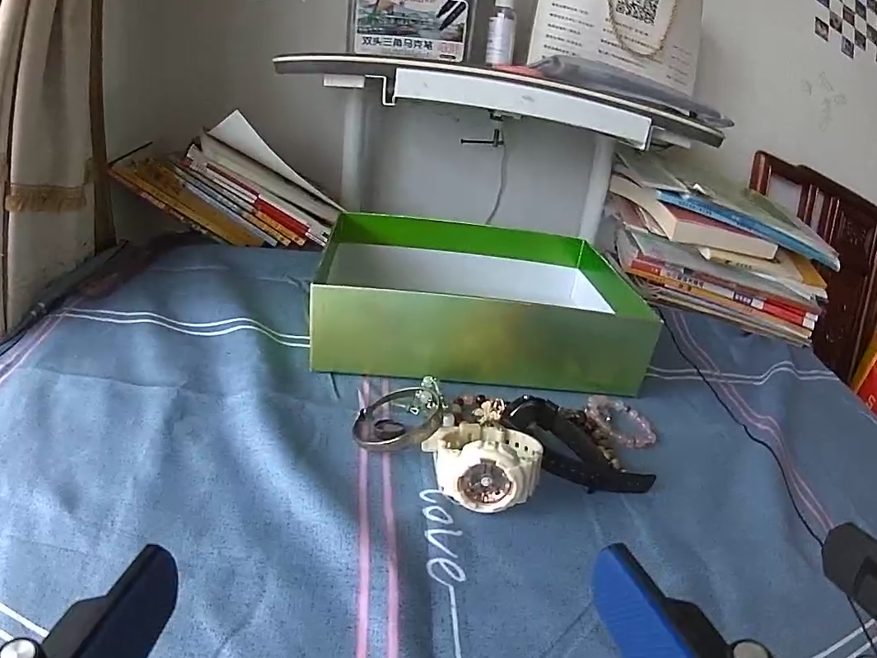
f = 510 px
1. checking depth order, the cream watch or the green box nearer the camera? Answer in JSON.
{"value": "cream watch"}
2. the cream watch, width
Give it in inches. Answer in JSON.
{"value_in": 2.4}
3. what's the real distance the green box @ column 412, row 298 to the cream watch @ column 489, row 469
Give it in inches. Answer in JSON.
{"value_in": 5.5}
